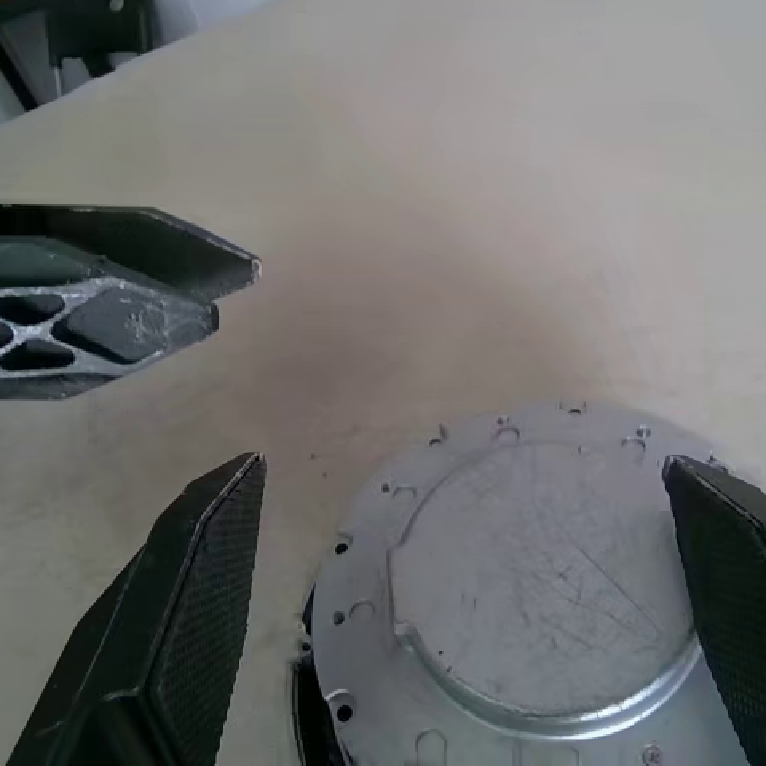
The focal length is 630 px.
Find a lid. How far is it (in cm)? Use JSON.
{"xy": [532, 591], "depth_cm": 9.1}
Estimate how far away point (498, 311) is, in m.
0.192
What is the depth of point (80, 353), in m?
0.097
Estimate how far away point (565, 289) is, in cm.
19.4
